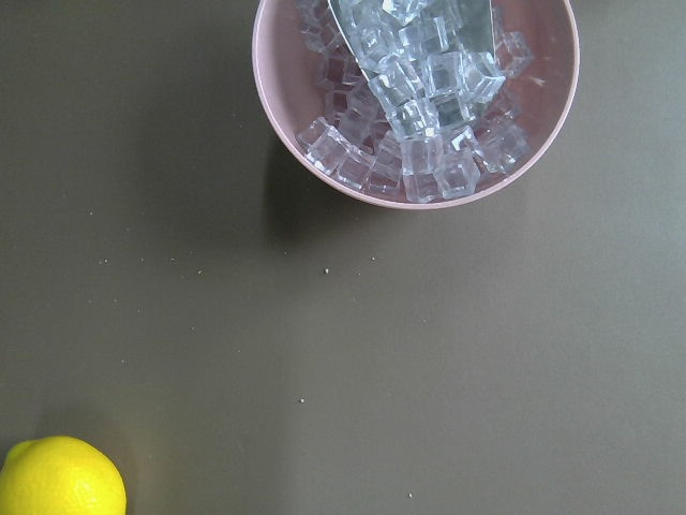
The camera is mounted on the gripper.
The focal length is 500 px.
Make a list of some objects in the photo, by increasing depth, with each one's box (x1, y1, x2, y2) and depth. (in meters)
clear ice cube: [458, 53, 506, 104]; 0.298 m
clear ice cube: [422, 53, 460, 97]; 0.300 m
clear ice cube: [398, 16, 449, 60]; 0.302 m
clear ice cube: [369, 58, 423, 112]; 0.305 m
clear ice cube: [435, 149, 480, 200]; 0.306 m
clear ice cube: [388, 99, 438, 138]; 0.308 m
yellow lemon: [0, 436, 126, 515]; 0.310 m
clear ice cube: [431, 93, 475, 131]; 0.312 m
clear ice cube: [400, 135, 445, 175]; 0.313 m
clear ice cube: [479, 120, 531, 174]; 0.315 m
clear ice cube: [403, 173, 442, 204]; 0.321 m
clear ice cube: [305, 127, 349, 175]; 0.325 m
clear ice cube: [334, 148, 374, 190]; 0.329 m
pink bowl: [253, 0, 580, 209]; 0.341 m
clear ice cube: [296, 117, 330, 152]; 0.343 m
clear ice cube: [496, 31, 534, 77]; 0.343 m
clear ice cube: [316, 52, 347, 90]; 0.363 m
clear ice cube: [324, 89, 347, 124]; 0.365 m

